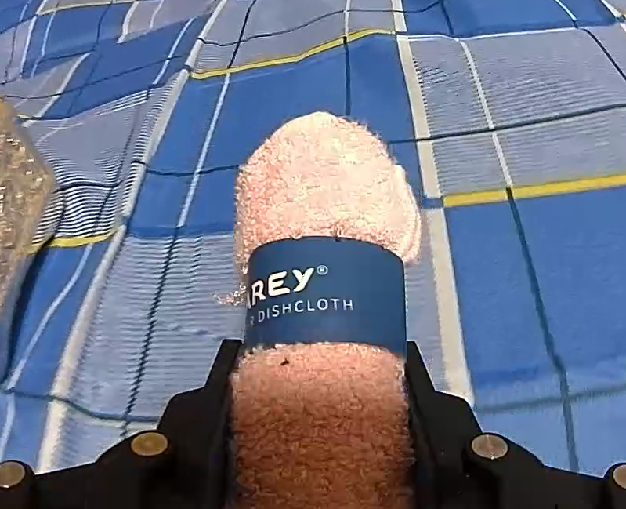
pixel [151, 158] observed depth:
0.29 m
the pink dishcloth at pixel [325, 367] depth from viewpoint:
0.09 m
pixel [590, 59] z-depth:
0.25 m
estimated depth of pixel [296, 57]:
0.33 m
